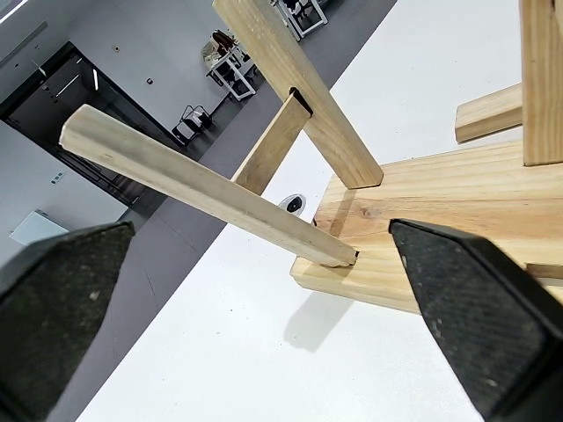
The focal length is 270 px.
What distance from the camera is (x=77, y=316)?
0.224ft

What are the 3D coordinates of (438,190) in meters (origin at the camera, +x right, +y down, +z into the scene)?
(0.134, -0.027, 0.224)

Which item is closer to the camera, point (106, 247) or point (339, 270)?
point (106, 247)

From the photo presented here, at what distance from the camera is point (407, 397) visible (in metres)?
0.171

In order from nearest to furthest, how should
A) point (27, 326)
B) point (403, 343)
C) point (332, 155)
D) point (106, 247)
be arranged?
1. point (27, 326)
2. point (106, 247)
3. point (403, 343)
4. point (332, 155)

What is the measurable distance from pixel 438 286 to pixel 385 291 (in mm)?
142

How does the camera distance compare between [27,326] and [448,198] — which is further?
[448,198]

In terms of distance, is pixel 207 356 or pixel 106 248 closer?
pixel 106 248

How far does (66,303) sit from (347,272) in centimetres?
20.6

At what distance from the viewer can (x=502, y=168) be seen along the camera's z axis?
0.199m

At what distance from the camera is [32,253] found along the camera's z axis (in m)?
0.059

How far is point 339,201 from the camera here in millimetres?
301

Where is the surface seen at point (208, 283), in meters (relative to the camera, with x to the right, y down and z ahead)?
(-0.120, 0.104, 0.450)

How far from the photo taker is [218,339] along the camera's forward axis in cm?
33.9

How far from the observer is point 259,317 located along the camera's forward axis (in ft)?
1.040

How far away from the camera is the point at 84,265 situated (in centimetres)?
7.1

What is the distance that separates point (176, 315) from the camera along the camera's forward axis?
45.5cm

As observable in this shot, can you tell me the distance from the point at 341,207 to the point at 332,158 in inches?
2.19

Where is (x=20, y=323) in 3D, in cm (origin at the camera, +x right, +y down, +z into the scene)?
(-5.0, 1.9, 5.1)

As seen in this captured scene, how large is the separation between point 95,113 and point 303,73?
146 millimetres

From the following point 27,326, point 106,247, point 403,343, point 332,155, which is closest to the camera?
point 27,326

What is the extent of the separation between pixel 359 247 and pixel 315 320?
0.083m

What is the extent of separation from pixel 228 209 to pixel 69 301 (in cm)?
10.5
